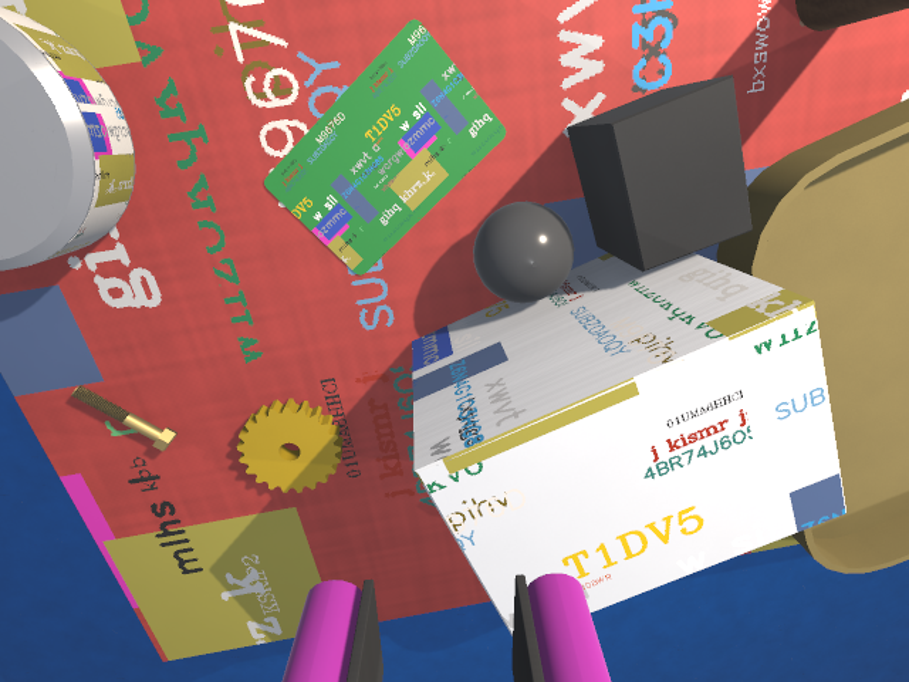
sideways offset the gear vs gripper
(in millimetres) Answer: Left 69 millimetres
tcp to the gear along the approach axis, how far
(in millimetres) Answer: Approximately 137 millimetres
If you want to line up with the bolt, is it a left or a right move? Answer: Left
